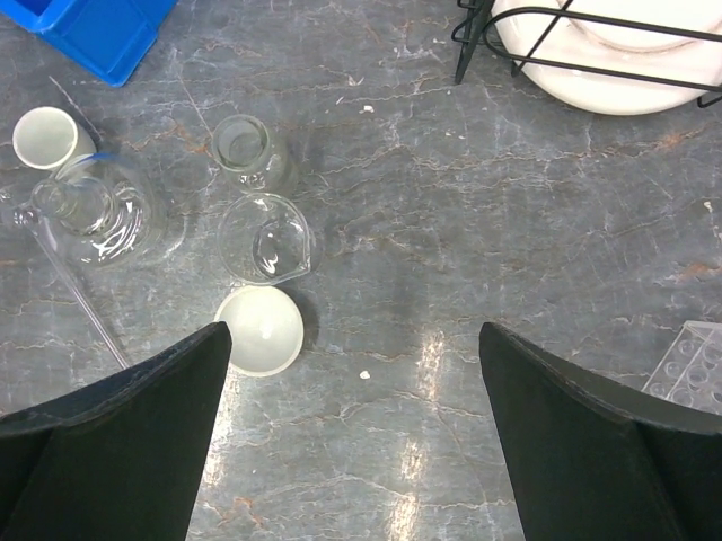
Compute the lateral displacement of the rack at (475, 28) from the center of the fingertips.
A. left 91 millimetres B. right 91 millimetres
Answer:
B
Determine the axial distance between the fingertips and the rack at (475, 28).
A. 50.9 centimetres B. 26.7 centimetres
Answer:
B
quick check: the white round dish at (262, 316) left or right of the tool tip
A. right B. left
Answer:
B
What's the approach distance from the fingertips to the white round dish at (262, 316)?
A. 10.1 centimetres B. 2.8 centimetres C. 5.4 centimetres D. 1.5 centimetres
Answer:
A
